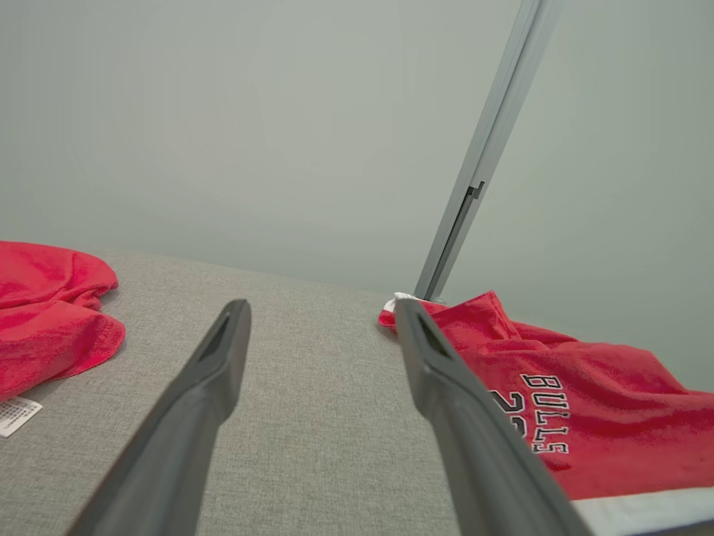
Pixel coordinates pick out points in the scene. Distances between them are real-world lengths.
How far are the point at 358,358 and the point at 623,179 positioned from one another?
2.368 ft

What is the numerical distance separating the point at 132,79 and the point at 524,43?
645mm

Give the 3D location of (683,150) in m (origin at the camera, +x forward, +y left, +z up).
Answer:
(0.733, -0.638, 0.231)

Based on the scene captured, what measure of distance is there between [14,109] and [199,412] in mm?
749

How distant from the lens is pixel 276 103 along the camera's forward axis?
1.934ft

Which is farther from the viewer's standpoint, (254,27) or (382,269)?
(382,269)

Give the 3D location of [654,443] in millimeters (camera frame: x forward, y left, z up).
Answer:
(259, -203, -120)

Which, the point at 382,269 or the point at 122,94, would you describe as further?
the point at 382,269

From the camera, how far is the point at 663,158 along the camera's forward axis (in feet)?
2.419

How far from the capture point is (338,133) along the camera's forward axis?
0.629 meters

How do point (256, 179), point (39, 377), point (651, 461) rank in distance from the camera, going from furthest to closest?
point (256, 179), point (651, 461), point (39, 377)

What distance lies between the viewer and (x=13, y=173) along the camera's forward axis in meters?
0.570

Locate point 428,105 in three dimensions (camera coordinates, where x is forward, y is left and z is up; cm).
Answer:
(63.3, -12.1, 28.0)

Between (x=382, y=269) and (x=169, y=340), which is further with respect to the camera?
(x=382, y=269)

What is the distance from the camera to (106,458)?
0.629 feet

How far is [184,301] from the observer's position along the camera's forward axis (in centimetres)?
34.1

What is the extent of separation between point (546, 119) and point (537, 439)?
609 millimetres

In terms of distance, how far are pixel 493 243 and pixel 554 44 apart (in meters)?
0.368

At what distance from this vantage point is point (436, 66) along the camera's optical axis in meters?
0.604

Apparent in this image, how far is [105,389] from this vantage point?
0.753ft

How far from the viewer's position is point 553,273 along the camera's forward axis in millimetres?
835

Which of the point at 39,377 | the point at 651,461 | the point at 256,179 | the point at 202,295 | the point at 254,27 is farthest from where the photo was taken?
the point at 256,179
